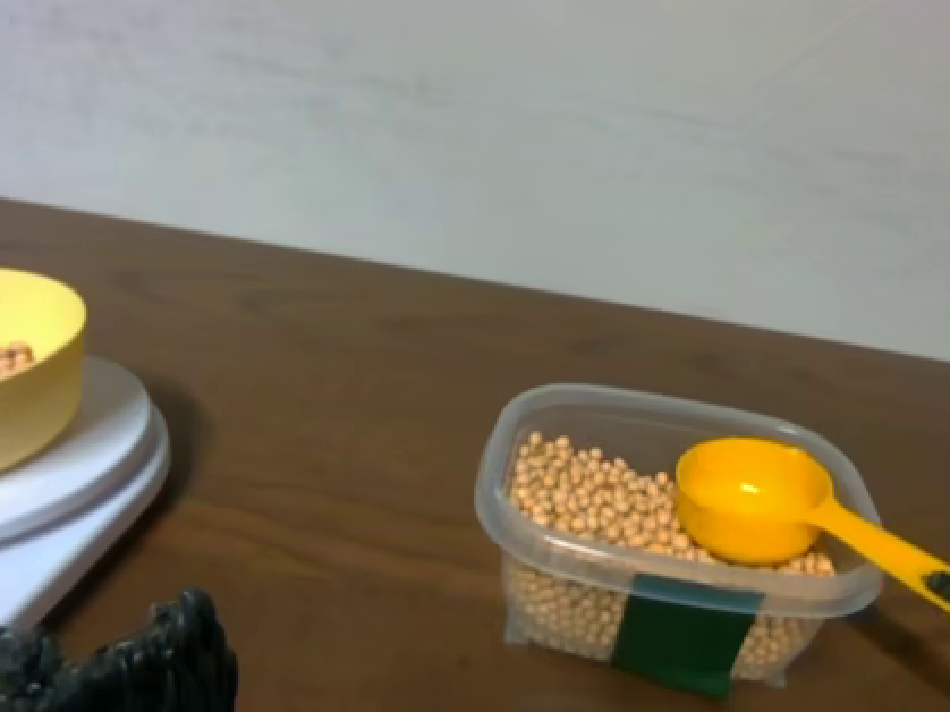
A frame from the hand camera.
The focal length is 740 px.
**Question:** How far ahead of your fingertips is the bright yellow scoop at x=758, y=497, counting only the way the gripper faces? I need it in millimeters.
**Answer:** 205

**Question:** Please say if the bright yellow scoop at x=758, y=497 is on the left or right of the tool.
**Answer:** right

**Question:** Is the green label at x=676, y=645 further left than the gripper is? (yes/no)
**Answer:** No

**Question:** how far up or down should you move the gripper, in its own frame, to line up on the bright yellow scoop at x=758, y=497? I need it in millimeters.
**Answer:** down: 100

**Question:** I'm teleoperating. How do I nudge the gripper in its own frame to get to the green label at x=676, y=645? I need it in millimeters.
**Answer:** right: 35 / down: 128 / forward: 145

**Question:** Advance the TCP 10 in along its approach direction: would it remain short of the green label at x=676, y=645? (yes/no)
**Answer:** No

